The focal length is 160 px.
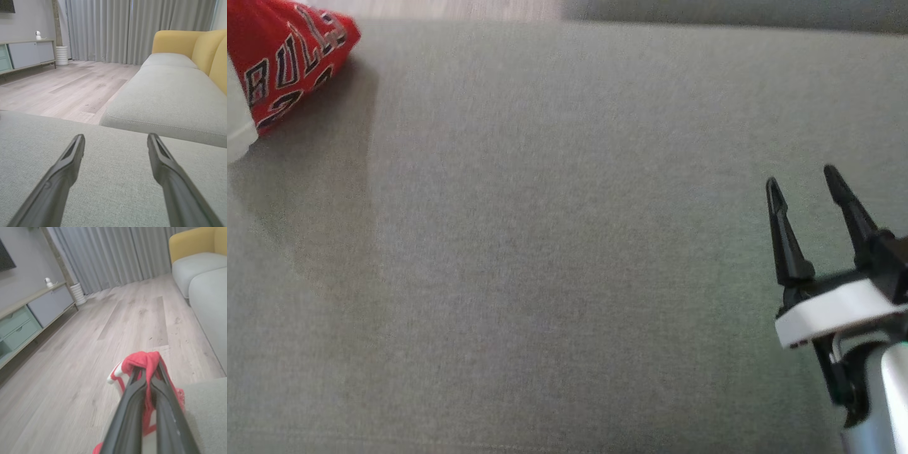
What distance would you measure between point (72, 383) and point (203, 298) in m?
1.120

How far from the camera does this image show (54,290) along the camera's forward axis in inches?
97.90

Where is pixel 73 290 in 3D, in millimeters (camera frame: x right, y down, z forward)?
(-698, -902, 3065)

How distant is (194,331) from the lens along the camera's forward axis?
1198mm

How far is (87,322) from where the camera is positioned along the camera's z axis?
2264 millimetres

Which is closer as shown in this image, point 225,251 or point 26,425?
point 26,425

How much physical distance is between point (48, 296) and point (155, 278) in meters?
2.055

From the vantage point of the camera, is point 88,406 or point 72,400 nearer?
point 88,406

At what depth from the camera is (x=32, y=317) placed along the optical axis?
2037 millimetres

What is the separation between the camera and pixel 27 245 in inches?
105.08

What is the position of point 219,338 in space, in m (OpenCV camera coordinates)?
(0.511, -0.013, 0.671)

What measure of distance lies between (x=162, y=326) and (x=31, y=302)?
155.6 cm

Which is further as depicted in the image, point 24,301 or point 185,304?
point 24,301

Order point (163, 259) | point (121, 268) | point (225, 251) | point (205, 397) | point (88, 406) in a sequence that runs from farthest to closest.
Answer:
point (121, 268)
point (163, 259)
point (225, 251)
point (88, 406)
point (205, 397)

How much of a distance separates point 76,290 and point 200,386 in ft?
10.068

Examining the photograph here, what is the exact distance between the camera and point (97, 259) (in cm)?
352.1

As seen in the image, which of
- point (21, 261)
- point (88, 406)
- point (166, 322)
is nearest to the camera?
point (88, 406)

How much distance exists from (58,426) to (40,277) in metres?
2.497

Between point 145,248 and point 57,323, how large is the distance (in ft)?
7.440

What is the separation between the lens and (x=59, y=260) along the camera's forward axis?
9.808 feet

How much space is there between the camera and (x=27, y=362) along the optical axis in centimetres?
187.8

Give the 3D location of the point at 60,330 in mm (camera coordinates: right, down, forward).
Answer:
(-726, -138, 2404)

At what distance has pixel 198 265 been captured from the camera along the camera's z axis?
147.2 cm
